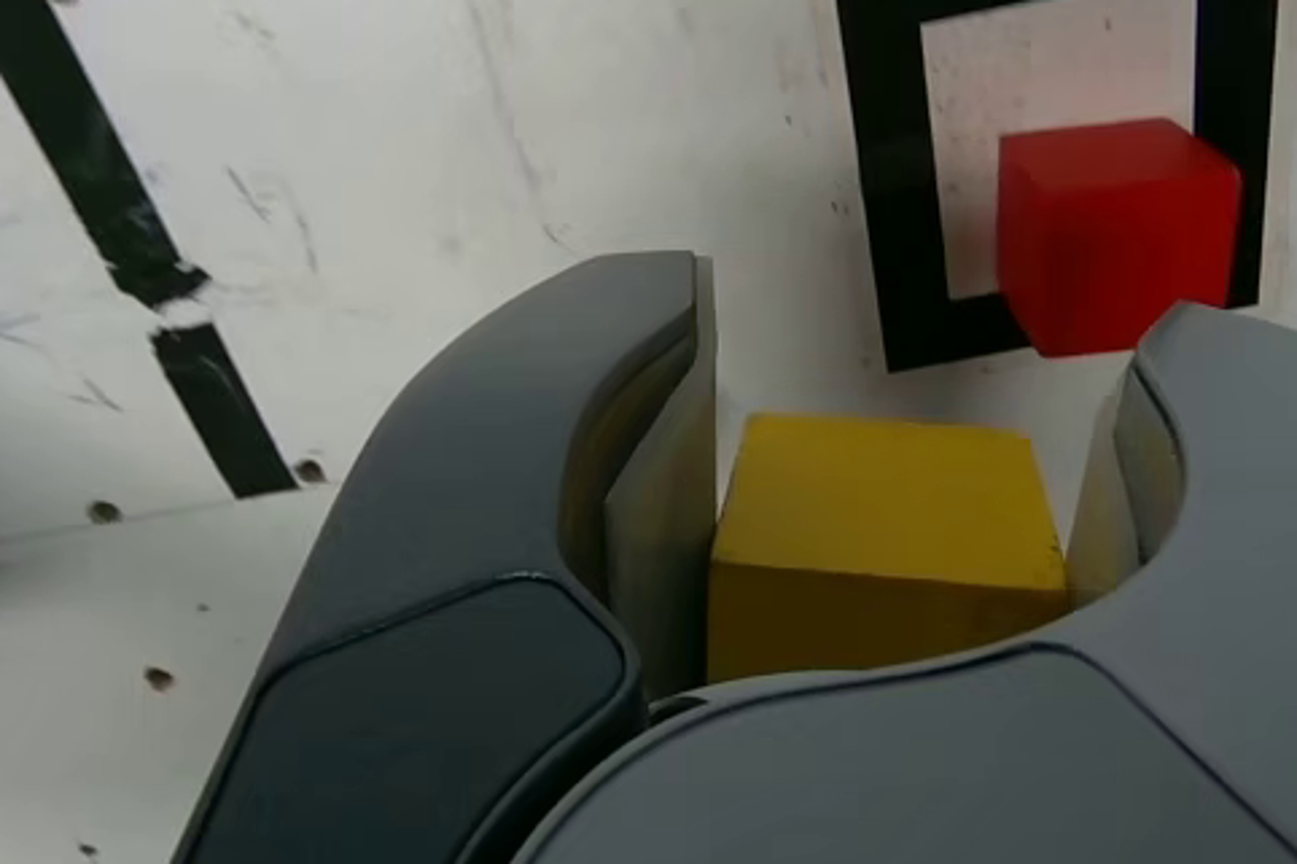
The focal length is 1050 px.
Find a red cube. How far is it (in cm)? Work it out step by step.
Pixel: (1112, 213)
Opposite edges: (999, 236), (1233, 236)
Span in pixels = 1233 - 999 = 234 px
Physical span ≈ 5.1 cm
Distance = focal length · physical span / span in pixels = 1050 · 5.1 / 234 = 22.9 cm
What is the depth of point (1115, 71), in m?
0.244
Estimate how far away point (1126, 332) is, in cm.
23.6
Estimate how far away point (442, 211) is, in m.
0.263
